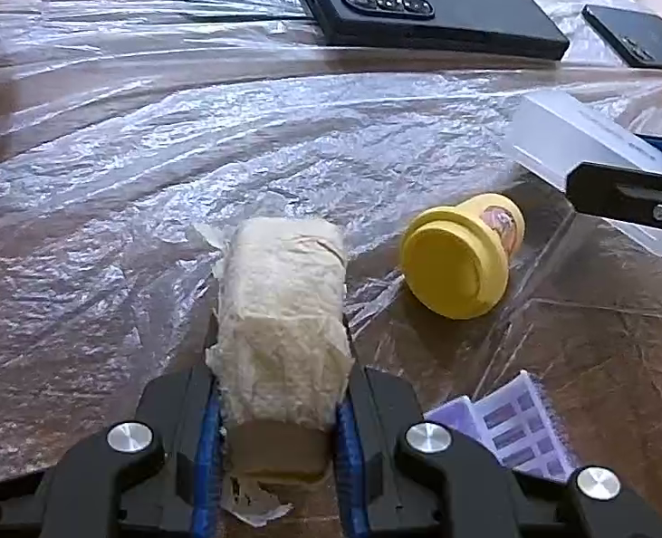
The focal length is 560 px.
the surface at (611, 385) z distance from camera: 7in.
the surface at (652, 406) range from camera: 7in.
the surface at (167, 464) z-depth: 3in.
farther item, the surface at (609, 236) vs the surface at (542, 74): The surface at (542, 74).
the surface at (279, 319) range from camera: 4in.
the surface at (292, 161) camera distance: 8in.
